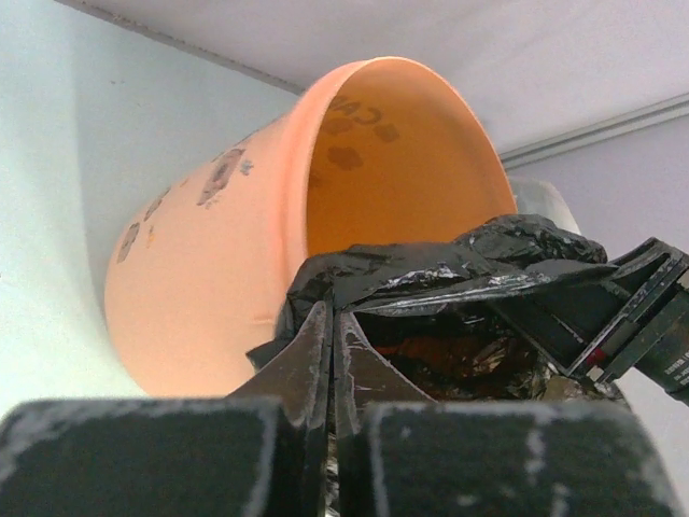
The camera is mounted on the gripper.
Which is farther out, point [683, 46] or point [579, 179]? Answer in a sentence.
=> Seen from the camera, of point [683, 46] and point [579, 179] the further one is point [579, 179].
Which is farther out, point [307, 43] or point [251, 246]? Answer in a sentence.
=> Seen from the camera, of point [307, 43] and point [251, 246] the further one is point [307, 43].
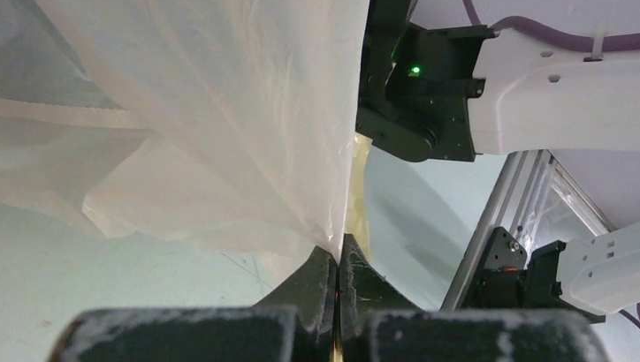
Which is farther out, point [516, 73] or point [573, 249]? Answer in a sentence.
=> Seen from the camera, of point [516, 73] and point [573, 249] the further one is point [573, 249].
Which is farther out, point [611, 267] or point [622, 161]? Answer in a sentence.
=> Seen from the camera, of point [611, 267] and point [622, 161] the further one is point [622, 161].
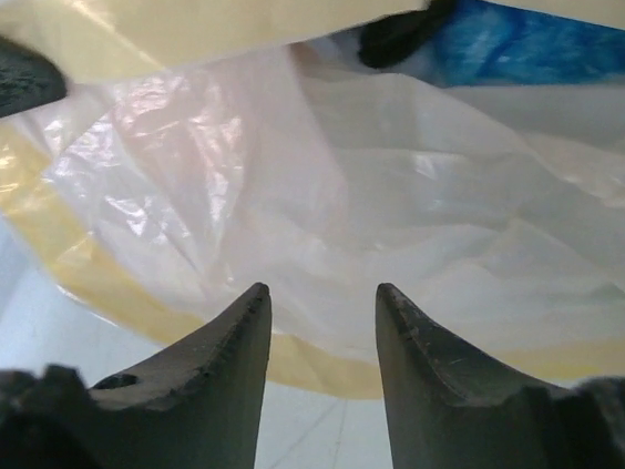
Which is farther out, point [291, 30] or point [258, 367]? Answer in a sentence.
=> Seen from the camera, of point [291, 30] and point [258, 367] the further one is point [291, 30].
Which is farther out, point [285, 20] or point [236, 352]? Answer in a sentence.
=> Seen from the camera, of point [285, 20] and point [236, 352] the further one is point [285, 20].
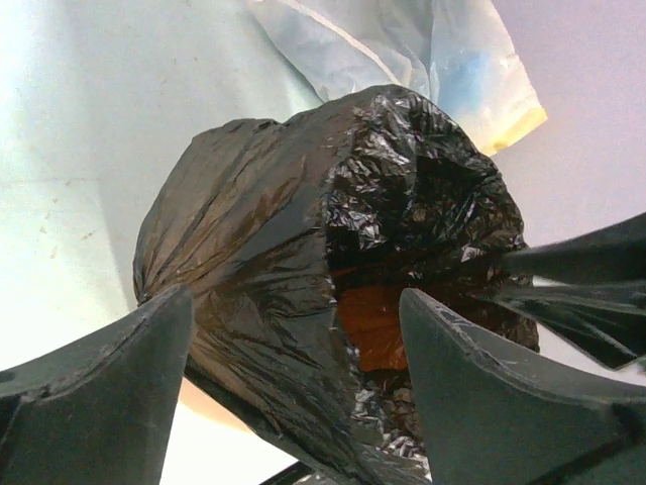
Which is farther out, point [184, 398] or point [102, 403]? Answer in a sentence.
=> Seen from the camera, of point [184, 398] and point [102, 403] the further one is point [184, 398].
Which is farther out, point [463, 359] or point [495, 322]? Answer in a sentence.
=> Seen from the camera, of point [463, 359] and point [495, 322] the further one is point [495, 322].
